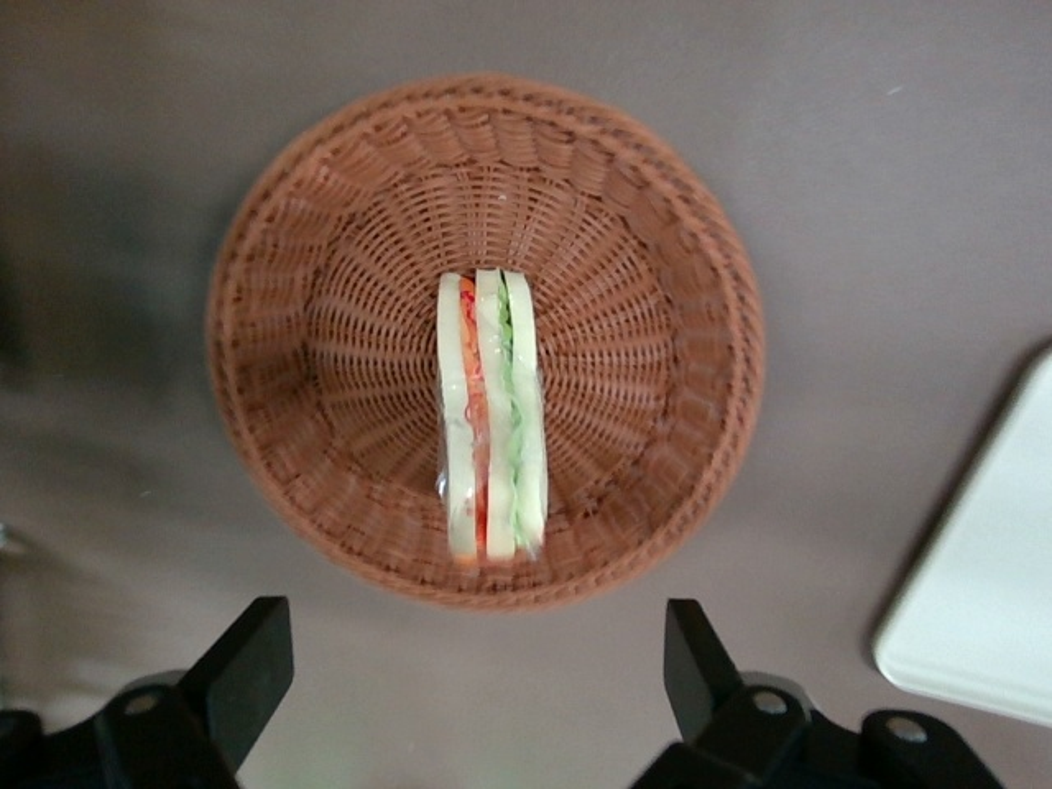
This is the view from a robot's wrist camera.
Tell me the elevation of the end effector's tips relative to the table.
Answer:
23.9 centimeters.
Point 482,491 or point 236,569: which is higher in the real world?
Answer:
Point 482,491.
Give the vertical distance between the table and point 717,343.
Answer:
4.6 centimeters.
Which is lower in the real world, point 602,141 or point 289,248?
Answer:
Point 289,248.
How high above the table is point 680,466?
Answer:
4.1 centimeters.
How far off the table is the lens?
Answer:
37.3 centimeters.
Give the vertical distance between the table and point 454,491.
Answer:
11.6 centimeters.
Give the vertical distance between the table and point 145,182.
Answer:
0.0 centimeters.
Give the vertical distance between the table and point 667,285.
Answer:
1.7 centimeters.
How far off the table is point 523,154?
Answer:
2.5 centimeters.
